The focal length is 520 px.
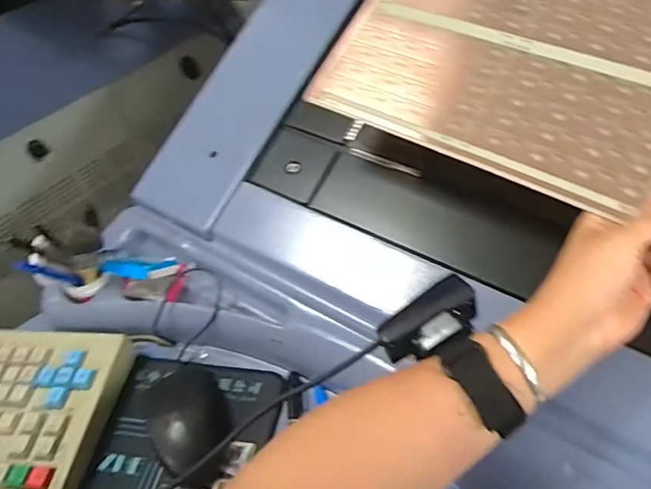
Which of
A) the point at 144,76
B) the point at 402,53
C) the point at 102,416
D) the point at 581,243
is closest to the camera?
the point at 581,243

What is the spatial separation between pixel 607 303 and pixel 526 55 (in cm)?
21.9

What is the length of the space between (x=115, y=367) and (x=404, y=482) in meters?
0.349

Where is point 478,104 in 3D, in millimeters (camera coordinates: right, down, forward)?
(124, -113, 409)

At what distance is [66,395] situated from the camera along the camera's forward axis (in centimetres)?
51.1

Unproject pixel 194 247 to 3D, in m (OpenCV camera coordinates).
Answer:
(-0.138, 0.003, 0.579)

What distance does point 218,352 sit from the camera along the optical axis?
1.846ft

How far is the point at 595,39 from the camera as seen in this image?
0.397 metres

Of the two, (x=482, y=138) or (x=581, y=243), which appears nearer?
(x=581, y=243)

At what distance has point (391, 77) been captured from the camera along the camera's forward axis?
1.448ft

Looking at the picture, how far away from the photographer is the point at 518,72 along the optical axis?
408mm

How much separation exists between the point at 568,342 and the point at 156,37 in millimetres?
981

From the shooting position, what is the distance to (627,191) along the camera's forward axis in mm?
344

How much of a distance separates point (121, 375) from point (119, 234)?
0.517ft

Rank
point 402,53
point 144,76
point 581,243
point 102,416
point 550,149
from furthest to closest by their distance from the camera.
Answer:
point 144,76 > point 102,416 > point 402,53 > point 550,149 > point 581,243

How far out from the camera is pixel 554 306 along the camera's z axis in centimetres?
30.8

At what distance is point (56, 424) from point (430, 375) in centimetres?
36.7

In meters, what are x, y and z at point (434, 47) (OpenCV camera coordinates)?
(0.094, -0.167, 0.436)

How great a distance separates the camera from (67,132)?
985 mm

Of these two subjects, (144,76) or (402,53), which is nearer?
(402,53)

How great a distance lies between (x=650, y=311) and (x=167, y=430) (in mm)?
404

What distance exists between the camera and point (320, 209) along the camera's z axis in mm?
538

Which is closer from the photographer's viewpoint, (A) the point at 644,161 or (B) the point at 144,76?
(A) the point at 644,161
